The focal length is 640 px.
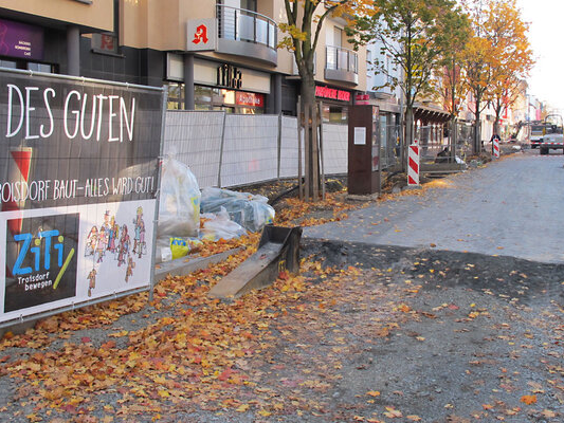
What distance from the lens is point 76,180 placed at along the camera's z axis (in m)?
5.37

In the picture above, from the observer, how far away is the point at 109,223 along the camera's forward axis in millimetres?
5749

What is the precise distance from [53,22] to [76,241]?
1197 centimetres

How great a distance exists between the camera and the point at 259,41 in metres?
23.8

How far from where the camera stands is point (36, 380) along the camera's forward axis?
174 inches

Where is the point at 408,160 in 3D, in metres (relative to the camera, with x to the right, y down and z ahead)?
(3.66, -1.48, 18.36)

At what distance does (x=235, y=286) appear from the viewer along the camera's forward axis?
680 cm

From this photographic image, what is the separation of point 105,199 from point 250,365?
195 cm

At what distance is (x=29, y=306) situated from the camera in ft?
16.6

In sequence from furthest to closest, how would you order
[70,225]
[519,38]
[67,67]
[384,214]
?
[519,38], [67,67], [384,214], [70,225]

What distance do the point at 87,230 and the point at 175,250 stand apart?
2.46 metres

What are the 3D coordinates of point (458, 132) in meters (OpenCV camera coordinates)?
(9.87, -4.40, 35.44)

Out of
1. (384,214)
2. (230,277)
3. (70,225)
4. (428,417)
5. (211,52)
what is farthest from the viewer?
(211,52)

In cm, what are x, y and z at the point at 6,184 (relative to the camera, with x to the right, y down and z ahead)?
(-202, -20, 483)

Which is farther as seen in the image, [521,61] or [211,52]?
[521,61]

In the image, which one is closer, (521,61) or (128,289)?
(128,289)

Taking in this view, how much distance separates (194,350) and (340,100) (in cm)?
3081

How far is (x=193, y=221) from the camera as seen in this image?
8.39 meters

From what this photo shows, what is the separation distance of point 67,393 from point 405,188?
15.1 metres

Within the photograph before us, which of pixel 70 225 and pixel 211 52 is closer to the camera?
pixel 70 225

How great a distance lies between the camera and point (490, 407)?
418 cm

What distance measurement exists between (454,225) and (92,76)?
1119 cm

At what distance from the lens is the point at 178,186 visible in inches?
320
